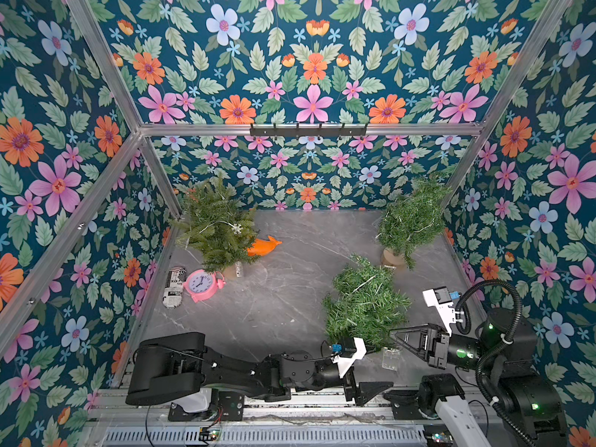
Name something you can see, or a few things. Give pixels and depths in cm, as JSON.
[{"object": "orange plush toy", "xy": [260, 247], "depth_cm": 106.0}, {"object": "black hook rail", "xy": [254, 132], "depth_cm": 93.4}]
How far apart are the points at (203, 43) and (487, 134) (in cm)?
96.0
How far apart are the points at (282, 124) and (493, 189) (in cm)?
75.6
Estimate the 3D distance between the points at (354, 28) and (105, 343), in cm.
114.5
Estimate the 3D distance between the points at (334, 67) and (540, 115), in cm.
58.8
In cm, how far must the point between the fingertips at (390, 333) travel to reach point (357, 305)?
9.0
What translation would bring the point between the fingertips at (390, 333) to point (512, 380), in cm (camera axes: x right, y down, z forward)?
15.2, 3.2, -12.3
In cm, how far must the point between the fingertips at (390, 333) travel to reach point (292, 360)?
20.7
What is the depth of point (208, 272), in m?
0.824
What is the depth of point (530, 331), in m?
0.431
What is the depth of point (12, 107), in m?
0.550
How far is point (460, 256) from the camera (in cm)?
112.4
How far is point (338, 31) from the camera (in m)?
0.735
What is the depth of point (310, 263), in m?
1.061
